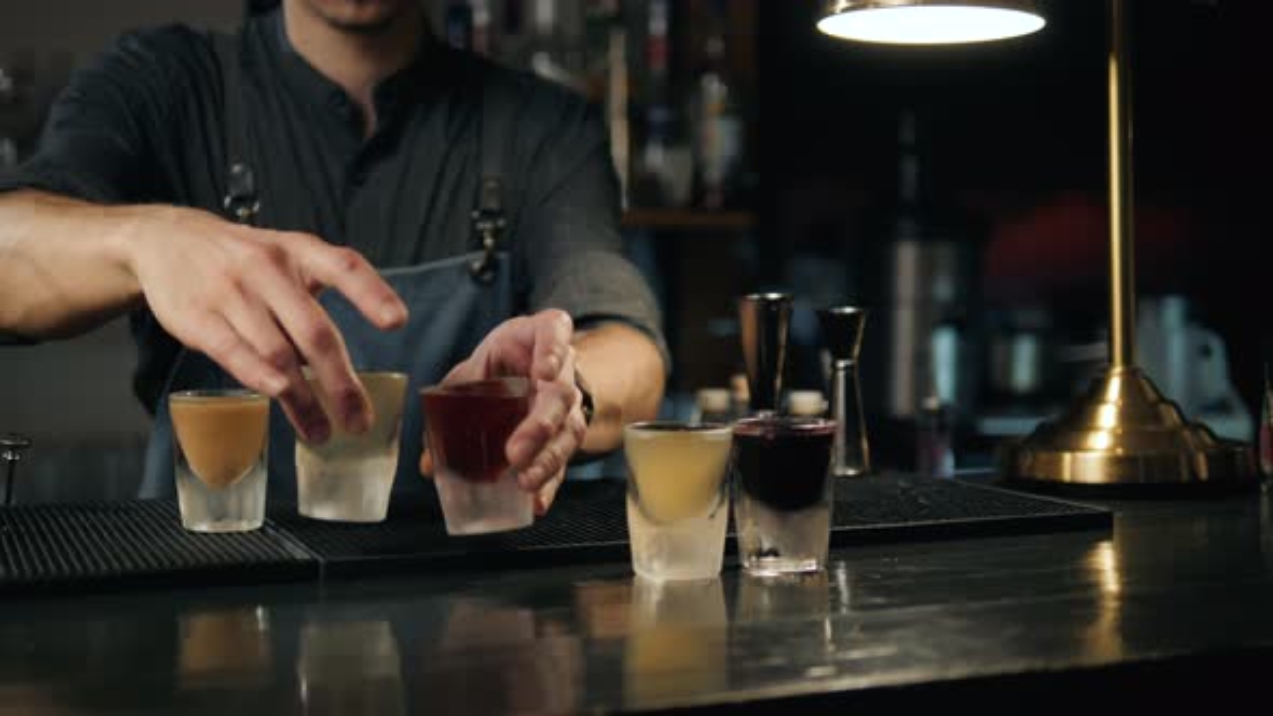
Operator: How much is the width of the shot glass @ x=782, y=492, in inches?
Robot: 1.5
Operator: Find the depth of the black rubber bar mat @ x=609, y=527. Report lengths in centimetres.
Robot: 101.0
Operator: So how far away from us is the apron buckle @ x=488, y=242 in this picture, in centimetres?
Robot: 137.6
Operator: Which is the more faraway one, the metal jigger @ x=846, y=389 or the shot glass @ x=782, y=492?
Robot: metal jigger
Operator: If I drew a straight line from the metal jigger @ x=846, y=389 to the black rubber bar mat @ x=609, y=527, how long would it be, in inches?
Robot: 8.7
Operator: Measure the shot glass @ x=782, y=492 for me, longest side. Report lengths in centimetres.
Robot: 6.3
